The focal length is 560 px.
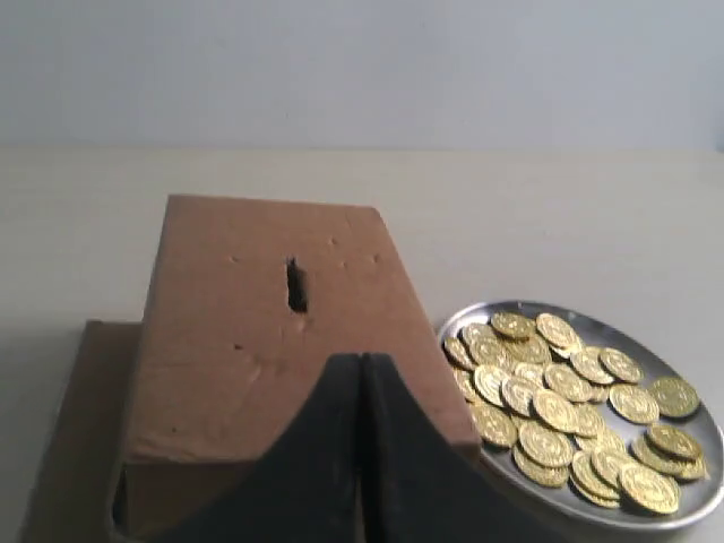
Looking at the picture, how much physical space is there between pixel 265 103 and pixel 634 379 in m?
0.47

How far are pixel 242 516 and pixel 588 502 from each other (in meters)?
0.33

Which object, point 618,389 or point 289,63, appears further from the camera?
point 289,63

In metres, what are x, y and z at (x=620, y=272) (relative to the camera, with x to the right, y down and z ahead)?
(0.264, 0.026, 0.568)

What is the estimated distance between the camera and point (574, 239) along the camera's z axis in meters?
0.61

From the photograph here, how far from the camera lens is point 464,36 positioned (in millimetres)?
683

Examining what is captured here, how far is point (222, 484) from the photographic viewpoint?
197 millimetres

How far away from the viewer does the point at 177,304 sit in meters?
0.26

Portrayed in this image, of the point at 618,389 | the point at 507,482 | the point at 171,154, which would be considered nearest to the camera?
the point at 507,482

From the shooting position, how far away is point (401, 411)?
91 millimetres

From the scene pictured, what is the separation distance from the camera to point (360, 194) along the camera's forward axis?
616 mm

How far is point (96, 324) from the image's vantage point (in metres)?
0.38

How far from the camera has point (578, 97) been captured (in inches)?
31.65

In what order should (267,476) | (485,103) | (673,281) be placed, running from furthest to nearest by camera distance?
(485,103), (673,281), (267,476)

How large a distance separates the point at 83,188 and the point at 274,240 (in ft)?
1.00

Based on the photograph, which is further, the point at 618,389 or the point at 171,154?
the point at 171,154

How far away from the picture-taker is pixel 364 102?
0.69m

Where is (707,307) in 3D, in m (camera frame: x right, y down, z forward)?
(0.334, 0.058, 0.541)

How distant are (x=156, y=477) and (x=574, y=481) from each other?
0.26 meters

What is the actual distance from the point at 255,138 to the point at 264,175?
0.238 feet

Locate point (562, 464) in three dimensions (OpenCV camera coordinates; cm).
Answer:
(12.4, 13.3, 34.4)

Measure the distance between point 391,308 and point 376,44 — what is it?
0.45 metres

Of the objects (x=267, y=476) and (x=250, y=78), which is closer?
(x=267, y=476)
